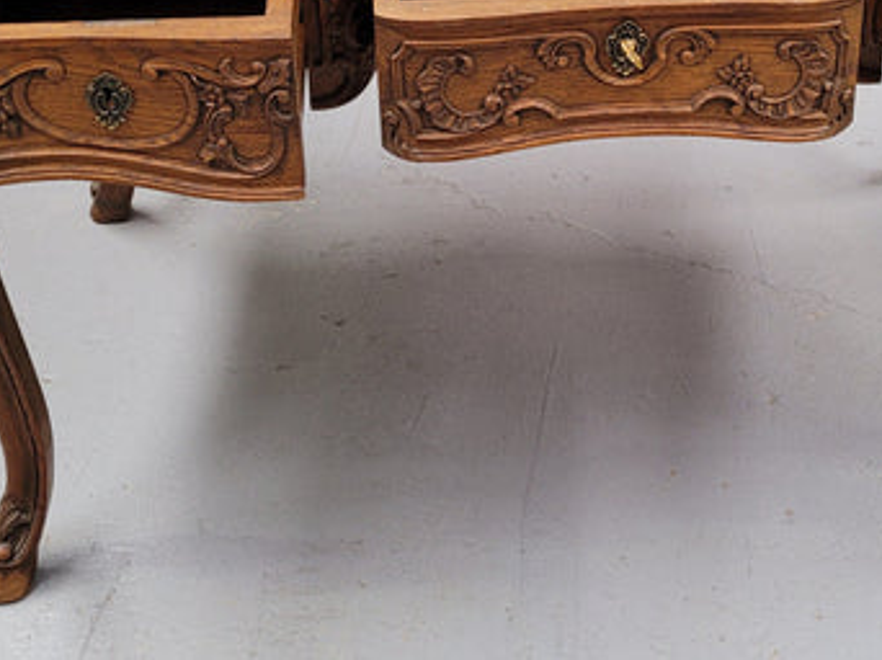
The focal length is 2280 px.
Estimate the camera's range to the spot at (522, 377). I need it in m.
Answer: 2.745
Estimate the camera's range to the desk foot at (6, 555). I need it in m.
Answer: 2.396
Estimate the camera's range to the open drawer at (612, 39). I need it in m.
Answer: 2.158
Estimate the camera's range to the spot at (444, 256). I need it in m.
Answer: 2.985
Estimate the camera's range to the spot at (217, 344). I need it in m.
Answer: 2.799
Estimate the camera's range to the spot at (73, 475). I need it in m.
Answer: 2.569
